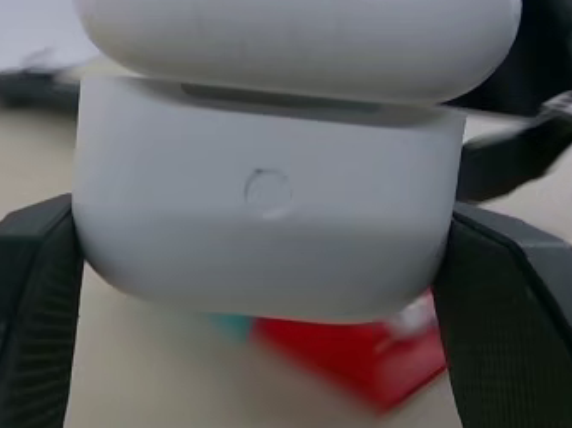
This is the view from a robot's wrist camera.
Q1. In terms of depth, which comes first from the camera: the spot at (x=12, y=399) or the spot at (x=345, y=236)?
A1. The spot at (x=12, y=399) is nearer the lens.

Q2. I want to know how far the spot at (x=408, y=372) is from the camera.
A2. Close to 27.4 cm.

Q3. I'd like the distance from the camera to the case seen at (x=296, y=108).
A3. Close to 8.6 cm.

Q4. Length of the straight line joining the case seen at (x=296, y=108) and the spot at (x=345, y=236)?
A4. ~1.7 cm

Q5. How much is the distance from the spot at (x=408, y=372) to the spot at (x=511, y=249)?
A5. ~20.4 cm

